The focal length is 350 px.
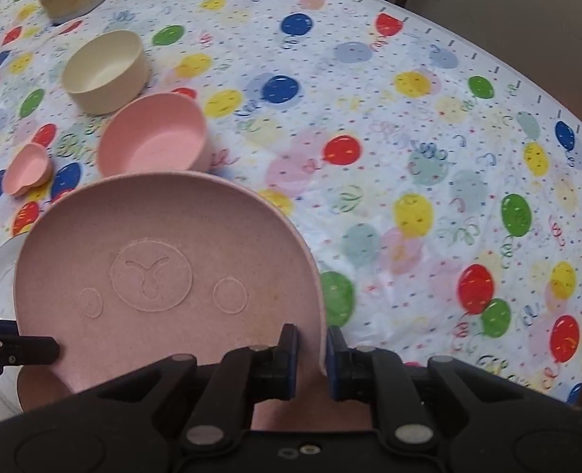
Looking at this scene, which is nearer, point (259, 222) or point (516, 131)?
point (259, 222)

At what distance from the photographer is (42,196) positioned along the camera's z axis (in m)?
0.337

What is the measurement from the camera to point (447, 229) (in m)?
0.321

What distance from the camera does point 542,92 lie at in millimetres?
396

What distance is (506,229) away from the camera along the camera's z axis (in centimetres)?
32.2

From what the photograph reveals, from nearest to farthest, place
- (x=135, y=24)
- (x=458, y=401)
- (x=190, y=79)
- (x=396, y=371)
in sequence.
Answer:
(x=458, y=401), (x=396, y=371), (x=190, y=79), (x=135, y=24)

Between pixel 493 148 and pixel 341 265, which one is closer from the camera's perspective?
pixel 341 265

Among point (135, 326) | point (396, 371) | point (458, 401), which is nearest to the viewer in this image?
point (458, 401)

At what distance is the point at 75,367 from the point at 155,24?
18.77 inches

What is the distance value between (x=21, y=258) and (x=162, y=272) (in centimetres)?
9.1

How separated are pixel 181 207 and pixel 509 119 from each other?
16.16 inches

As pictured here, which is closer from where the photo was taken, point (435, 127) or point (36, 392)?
point (36, 392)

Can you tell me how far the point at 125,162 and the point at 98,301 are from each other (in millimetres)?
206

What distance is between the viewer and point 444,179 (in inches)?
13.40

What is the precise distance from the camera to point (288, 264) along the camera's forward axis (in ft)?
0.490

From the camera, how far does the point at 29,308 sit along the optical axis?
6.50 inches

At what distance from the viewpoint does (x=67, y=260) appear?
171 mm

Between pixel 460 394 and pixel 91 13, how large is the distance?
66.5 cm

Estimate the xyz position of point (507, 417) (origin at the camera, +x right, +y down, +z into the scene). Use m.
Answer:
(0.041, 0.035, 0.052)

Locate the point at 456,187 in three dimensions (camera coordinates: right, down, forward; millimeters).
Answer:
(171, -52, 337)

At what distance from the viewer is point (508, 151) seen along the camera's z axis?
355mm

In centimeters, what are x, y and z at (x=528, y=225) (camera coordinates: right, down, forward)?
(25.7, -1.5, 32.4)

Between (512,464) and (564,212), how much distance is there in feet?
1.359
